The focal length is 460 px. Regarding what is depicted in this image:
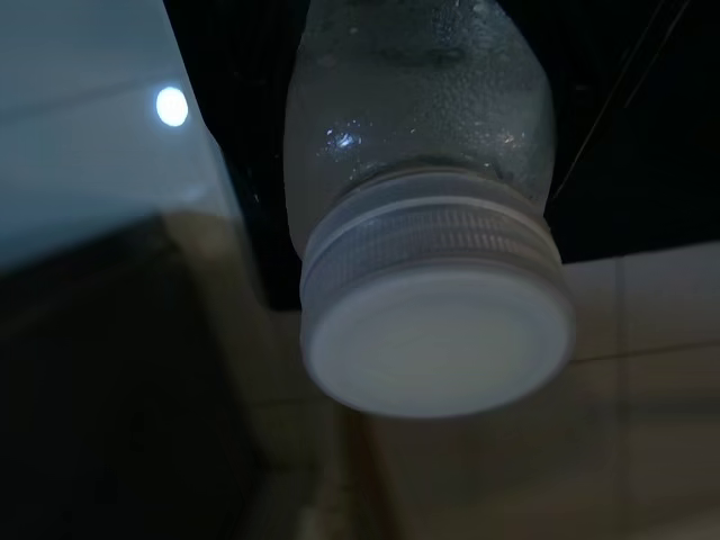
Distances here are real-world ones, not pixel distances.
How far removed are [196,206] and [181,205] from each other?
2.8 cm

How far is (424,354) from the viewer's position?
6.9 centimetres

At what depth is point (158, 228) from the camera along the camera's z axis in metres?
0.858

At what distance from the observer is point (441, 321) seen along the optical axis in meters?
0.064

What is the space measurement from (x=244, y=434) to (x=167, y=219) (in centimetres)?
42.7

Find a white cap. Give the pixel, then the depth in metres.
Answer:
(432, 336), 0.066 metres

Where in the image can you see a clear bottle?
(423, 114)

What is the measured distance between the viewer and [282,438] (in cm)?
82.7

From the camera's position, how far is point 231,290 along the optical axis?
2.783 ft

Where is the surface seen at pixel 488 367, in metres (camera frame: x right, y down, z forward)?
(0.020, 0.016, 0.070)

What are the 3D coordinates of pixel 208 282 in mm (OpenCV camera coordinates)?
(-282, 33, 847)

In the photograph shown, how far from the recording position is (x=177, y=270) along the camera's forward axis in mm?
842

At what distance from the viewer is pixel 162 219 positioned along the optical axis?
2.843 feet

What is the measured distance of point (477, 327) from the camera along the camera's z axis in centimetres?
6.5

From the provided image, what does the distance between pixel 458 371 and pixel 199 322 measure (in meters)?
0.831
